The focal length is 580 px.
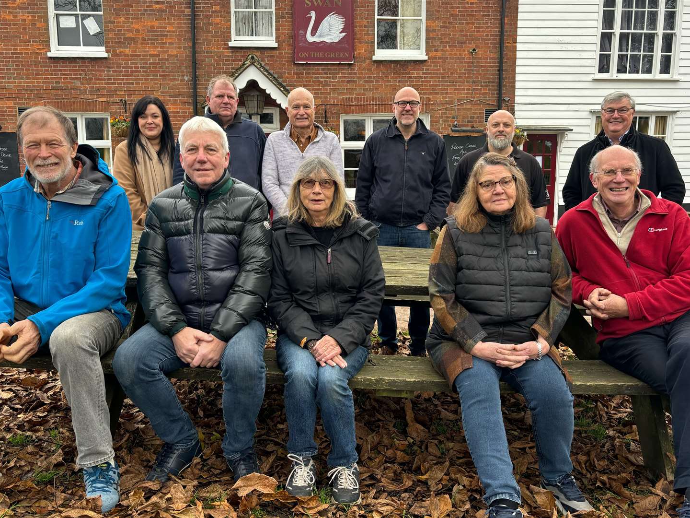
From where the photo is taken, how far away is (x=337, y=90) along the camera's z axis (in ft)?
39.6

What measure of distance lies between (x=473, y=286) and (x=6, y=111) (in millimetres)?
11893

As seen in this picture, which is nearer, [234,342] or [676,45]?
[234,342]

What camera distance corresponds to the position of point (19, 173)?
12.1 m

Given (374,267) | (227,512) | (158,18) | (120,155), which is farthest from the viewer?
(158,18)

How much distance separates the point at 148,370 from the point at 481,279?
5.70ft

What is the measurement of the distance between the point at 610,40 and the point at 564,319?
11980mm

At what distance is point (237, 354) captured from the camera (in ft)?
9.25

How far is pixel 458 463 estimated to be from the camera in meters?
3.25

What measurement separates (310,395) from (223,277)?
0.77 m

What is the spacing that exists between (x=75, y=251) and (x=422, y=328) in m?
2.70

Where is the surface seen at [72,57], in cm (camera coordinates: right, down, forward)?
(-546, -404, 1154)

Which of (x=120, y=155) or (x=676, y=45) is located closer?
(x=120, y=155)

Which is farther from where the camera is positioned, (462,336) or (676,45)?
(676,45)

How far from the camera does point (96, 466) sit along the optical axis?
273cm

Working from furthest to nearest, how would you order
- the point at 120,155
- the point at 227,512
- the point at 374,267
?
1. the point at 120,155
2. the point at 374,267
3. the point at 227,512

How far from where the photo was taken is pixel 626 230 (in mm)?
3214

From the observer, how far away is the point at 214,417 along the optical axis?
3.81m

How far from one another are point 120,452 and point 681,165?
541 inches

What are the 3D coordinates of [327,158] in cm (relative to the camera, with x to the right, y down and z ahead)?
(-10, -54, 310)

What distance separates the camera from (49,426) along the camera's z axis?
11.9ft

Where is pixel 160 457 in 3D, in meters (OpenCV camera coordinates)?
(-0.96, 1.03, 3.00)

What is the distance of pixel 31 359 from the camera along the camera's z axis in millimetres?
2944
